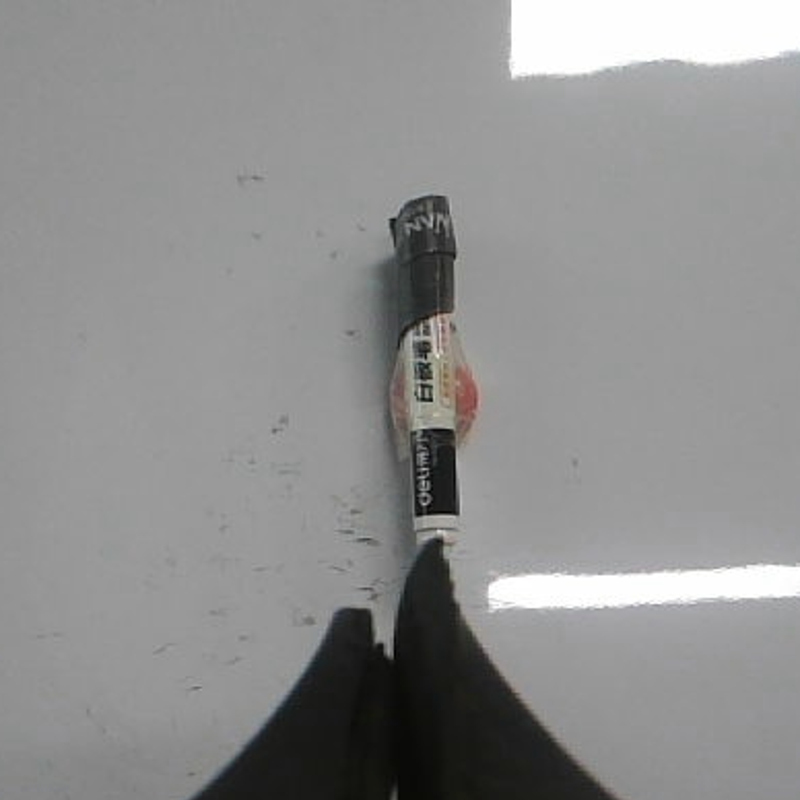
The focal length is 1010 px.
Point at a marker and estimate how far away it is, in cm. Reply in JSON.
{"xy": [434, 396], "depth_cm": 32.2}
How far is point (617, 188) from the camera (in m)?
0.362
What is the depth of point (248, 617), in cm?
33.6
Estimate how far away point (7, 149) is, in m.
0.369
